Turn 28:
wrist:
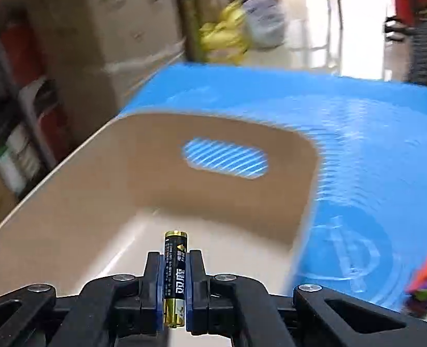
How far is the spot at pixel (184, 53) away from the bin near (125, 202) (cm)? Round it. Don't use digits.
one hundred four centimetres

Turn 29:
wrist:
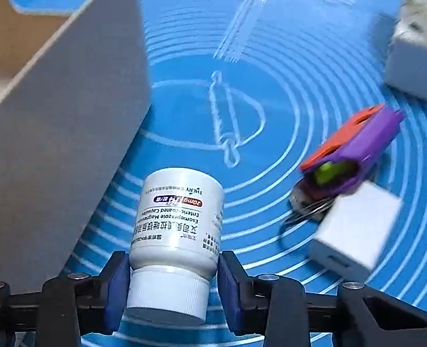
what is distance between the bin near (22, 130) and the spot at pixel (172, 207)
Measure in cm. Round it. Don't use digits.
six centimetres

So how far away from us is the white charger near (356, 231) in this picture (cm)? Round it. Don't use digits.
eighteen centimetres

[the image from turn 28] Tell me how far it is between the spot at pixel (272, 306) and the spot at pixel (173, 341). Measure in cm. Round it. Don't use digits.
twenty-four centimetres

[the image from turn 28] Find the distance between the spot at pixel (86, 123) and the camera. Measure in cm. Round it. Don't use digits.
one hundred sixteen centimetres

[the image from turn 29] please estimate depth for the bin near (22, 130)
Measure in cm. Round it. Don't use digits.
twelve centimetres

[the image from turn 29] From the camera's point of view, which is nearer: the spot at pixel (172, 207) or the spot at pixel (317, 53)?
the spot at pixel (172, 207)

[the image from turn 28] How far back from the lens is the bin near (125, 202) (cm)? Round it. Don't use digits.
thirty-nine centimetres

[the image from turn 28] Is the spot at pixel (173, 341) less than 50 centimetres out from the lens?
yes

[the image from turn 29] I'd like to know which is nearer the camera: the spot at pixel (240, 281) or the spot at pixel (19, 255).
the spot at pixel (240, 281)

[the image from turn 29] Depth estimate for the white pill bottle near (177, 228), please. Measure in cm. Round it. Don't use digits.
thirteen centimetres

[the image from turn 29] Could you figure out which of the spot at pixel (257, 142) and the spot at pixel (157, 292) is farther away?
the spot at pixel (257, 142)

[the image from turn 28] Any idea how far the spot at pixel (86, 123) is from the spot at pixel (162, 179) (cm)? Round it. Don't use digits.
eighty-seven centimetres

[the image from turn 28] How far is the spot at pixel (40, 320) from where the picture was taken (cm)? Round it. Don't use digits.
eight centimetres

